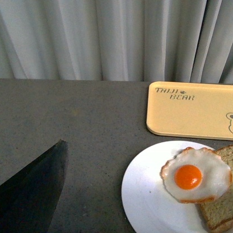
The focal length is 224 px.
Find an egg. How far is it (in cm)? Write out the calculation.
Pixel: (195, 176)
Opposite edges: (175, 197), (217, 155)
Size in the image = sqrt((217 - 175)^2 + (197 - 155)^2) = 59 px
Actual size: about 9.4 cm
Distance = focal length * actual size / size in the image = 224 * 9.4 / 59 = 35.7 cm
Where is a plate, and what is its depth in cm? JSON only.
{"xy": [148, 194], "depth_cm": 35.2}
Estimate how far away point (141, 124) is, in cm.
51.2
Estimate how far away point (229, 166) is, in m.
0.33
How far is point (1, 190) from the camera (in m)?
0.07
